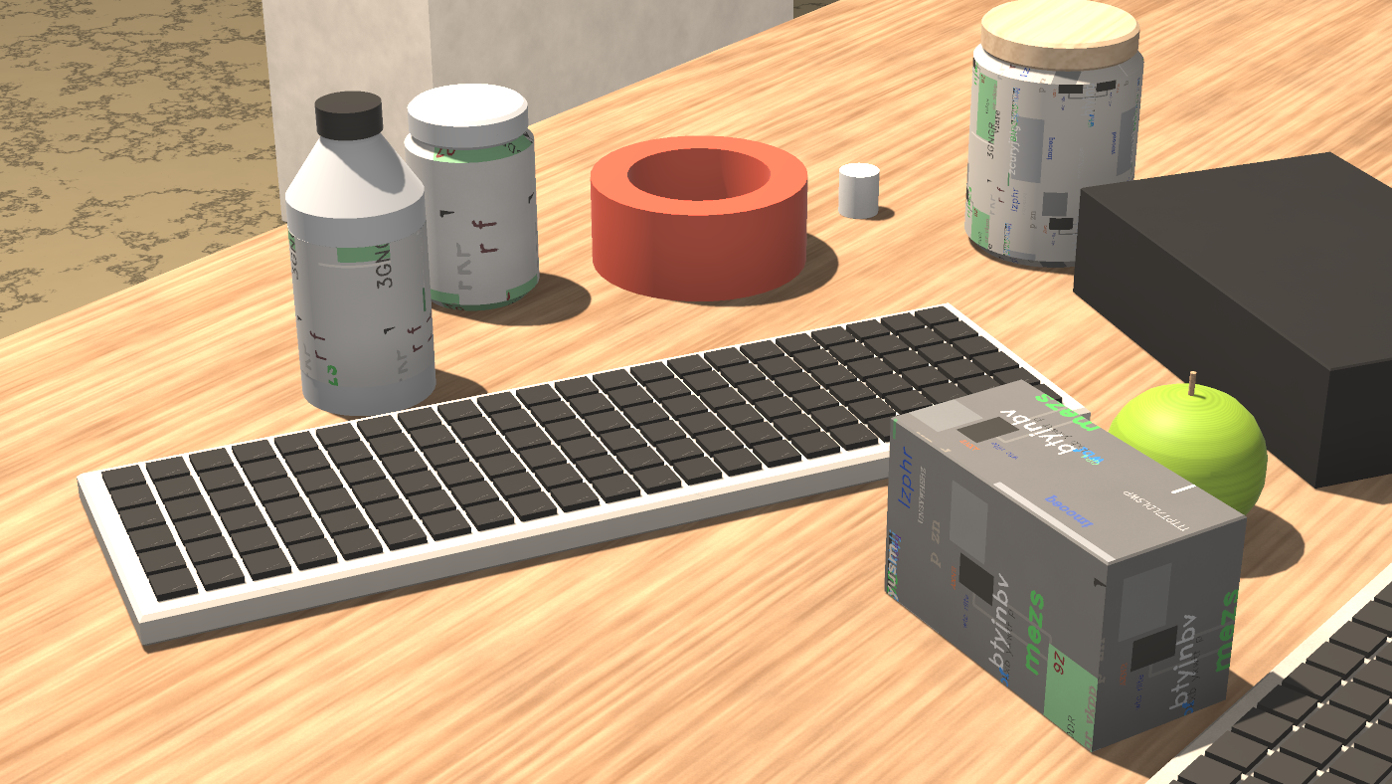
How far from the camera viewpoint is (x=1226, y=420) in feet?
3.128

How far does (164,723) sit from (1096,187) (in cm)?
55.9

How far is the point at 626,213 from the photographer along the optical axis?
1193mm

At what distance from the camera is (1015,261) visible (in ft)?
4.067

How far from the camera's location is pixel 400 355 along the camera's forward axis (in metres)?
1.080

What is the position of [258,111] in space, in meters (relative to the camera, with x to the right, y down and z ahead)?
(-0.799, -0.510, 4.242)

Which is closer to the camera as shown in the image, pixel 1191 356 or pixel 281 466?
pixel 281 466

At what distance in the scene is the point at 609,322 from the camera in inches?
46.38

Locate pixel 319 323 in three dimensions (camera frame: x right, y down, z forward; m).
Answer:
(-0.173, -0.031, 1.071)

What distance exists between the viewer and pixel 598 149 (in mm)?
1398

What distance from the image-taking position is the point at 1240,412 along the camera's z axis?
0.962 metres

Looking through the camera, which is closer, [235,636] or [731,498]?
[235,636]

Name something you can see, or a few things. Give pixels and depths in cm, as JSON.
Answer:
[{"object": "cap", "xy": [858, 190], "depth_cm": 129.1}, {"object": "jar", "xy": [476, 193], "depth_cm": 115.7}]

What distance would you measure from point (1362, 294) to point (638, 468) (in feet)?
1.126

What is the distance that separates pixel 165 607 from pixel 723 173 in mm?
467

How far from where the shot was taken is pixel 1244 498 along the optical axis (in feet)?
3.134

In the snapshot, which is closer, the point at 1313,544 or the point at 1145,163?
the point at 1313,544

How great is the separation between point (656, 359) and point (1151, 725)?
1.201 feet
